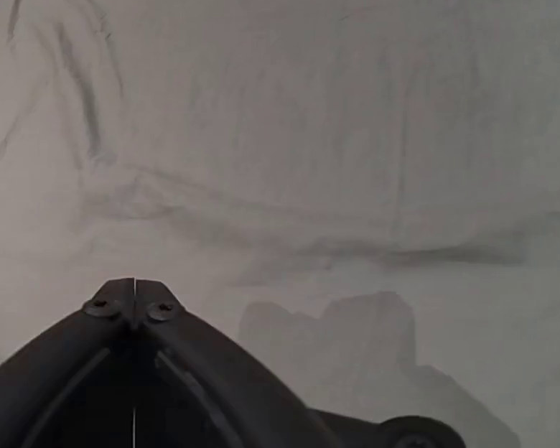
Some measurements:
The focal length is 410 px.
measured depth of the spot at (384, 299)	24.8 centimeters
the spot at (70, 228) observed depth	32.1 centimeters
the spot at (31, 164) vs the spot at (184, 254) nearer camera	the spot at (184, 254)
line length the spot at (110, 36) to the spot at (70, 228)	28.5 centimeters
depth of the spot at (249, 220)	29.2 centimeters
the spot at (383, 289) distance from lens	25.1 centimeters
depth to the spot at (110, 36)	45.4 centimeters
estimated 3D distance, the spot at (383, 289) to the spot at (384, 299)	0.6 centimeters
